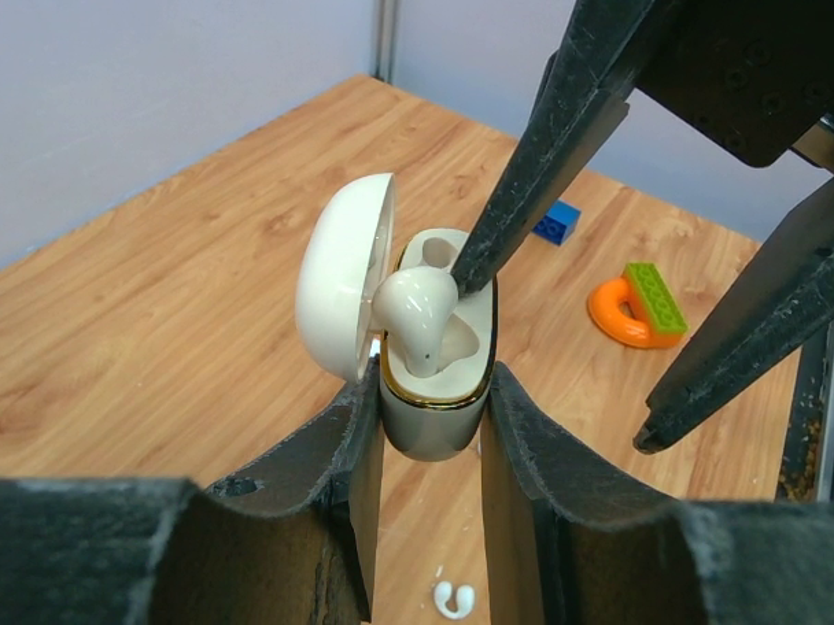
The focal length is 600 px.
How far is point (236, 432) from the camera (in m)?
0.48
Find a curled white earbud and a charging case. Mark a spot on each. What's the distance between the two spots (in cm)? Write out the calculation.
Curled white earbud: at (416, 295), depth ≈ 10.6 cm
Charging case: at (432, 406), depth ≈ 10.8 cm
Offset in the image plane ≈ 2.0 cm
Depth offset = 10.8 - 10.6 = 0.2 cm
Distance = sqrt(offset in the image plane^2 + depth offset^2) = sqrt(2.0^2 + 0.2^2) = 2.0 cm
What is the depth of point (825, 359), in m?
0.64
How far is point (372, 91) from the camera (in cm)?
89.3
